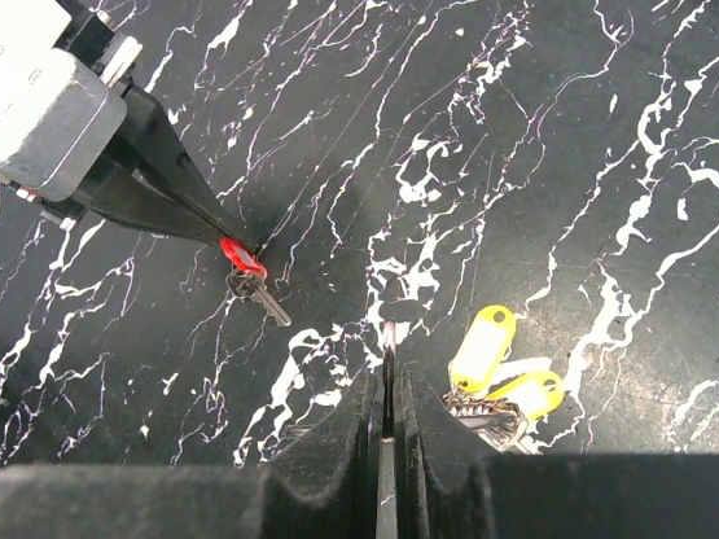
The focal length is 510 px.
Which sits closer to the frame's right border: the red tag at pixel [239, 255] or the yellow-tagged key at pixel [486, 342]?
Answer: the yellow-tagged key
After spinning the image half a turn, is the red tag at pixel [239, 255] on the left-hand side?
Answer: no
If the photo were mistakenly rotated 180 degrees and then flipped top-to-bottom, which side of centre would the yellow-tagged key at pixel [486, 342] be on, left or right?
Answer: left
